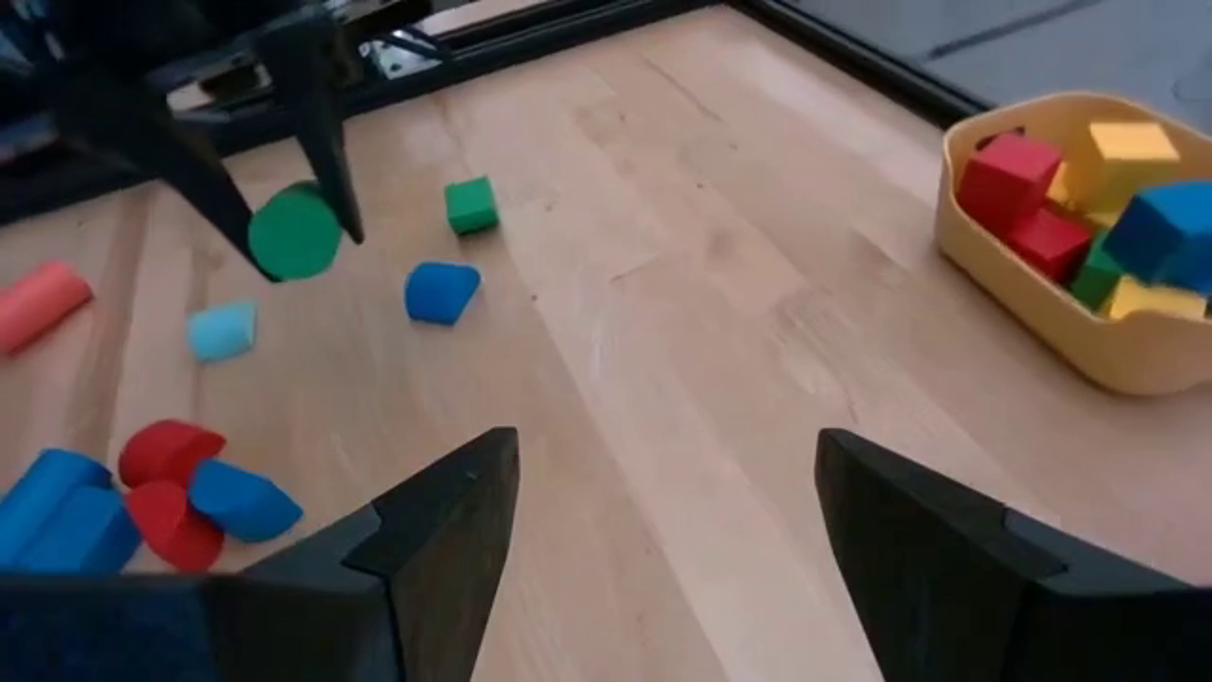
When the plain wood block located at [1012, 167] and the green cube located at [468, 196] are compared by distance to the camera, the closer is the plain wood block.
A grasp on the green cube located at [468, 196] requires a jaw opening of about 1.2 inches.
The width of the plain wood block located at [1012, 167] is 1.5 inches.
